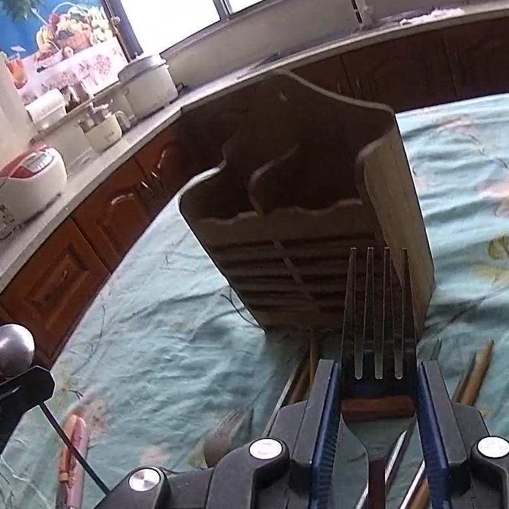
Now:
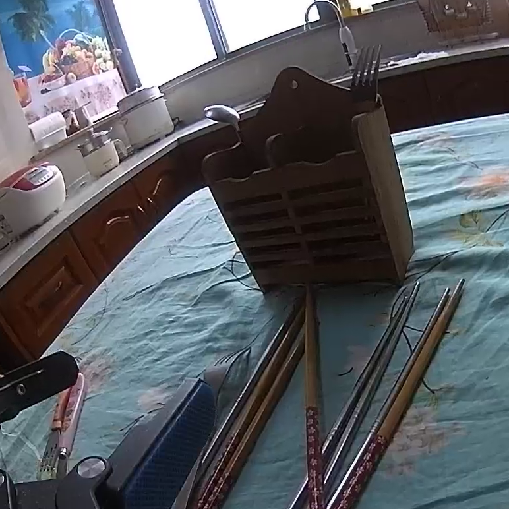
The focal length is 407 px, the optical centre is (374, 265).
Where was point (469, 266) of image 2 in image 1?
[500, 320]
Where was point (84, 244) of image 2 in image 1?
[87, 228]
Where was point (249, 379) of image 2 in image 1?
hidden
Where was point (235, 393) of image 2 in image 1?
hidden
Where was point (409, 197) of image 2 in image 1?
[429, 209]
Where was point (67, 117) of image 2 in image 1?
[66, 93]
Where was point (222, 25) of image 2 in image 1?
out of view
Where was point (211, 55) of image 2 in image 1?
[214, 17]
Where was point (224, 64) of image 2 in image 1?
[228, 26]
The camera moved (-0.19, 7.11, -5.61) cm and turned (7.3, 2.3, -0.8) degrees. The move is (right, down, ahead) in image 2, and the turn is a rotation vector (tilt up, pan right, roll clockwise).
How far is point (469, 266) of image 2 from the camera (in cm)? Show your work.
Same point in image 1: (500, 320)
Lens distortion: small
Corrected for the turn = (500, 320) rotated by (-7.3, -2.3, 0.8) degrees = (484, 375)
Shift in y = 375 - 266 = 109 px
Pixels from centre = 375 - 265 = 110 px
Depth = (focal length · move down - pixels from centre · move ahead) / shift = (407 · 7.11 - 110 · (-5.61)) / 109 = (2893.77 - (-617.1)) / 109 = 3510.87 / 109 = 32.2 cm
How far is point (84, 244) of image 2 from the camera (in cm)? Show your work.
Same point in image 1: (87, 228)
Lens distortion: too large to triangulate
Depth ≈ 102.8 cm
